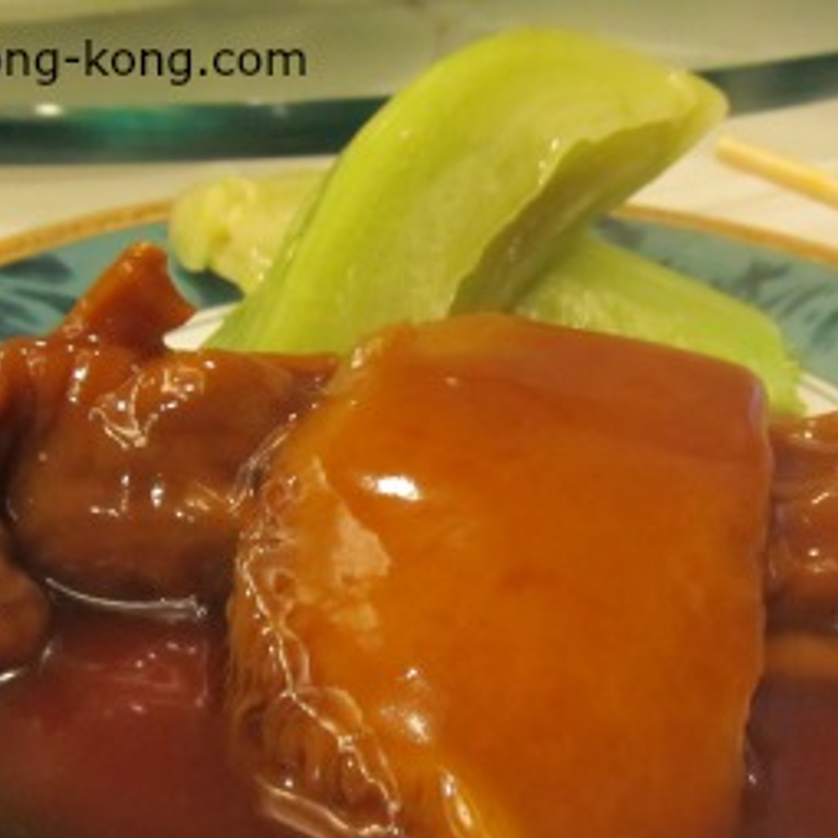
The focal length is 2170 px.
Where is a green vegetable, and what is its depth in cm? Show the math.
Position in the image: (553, 297)
Edge pixels: (172, 211), (790, 349)
Span in pixels = √((790 − 172)² + (349 − 211)²) = 633 px
True span ≈ 10.1 cm
Distance from the camera = focal length × true span / span in pixels = 2170 × 10.1 / 633 = 34.6 cm
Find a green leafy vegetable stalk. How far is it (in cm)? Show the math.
Position in the image: (481, 208)
Edge pixels: (172, 241), (724, 110)
Span in pixels = √((724 − 172)² + (241 − 110)²) = 567 px
True span ≈ 8.5 cm
Distance from the camera = focal length × true span / span in pixels = 2170 × 8.5 / 567 = 32.5 cm
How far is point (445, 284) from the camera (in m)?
0.32
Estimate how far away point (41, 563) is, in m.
0.28
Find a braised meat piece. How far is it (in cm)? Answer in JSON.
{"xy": [37, 471], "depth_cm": 27.9}
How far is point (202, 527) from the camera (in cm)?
27.7
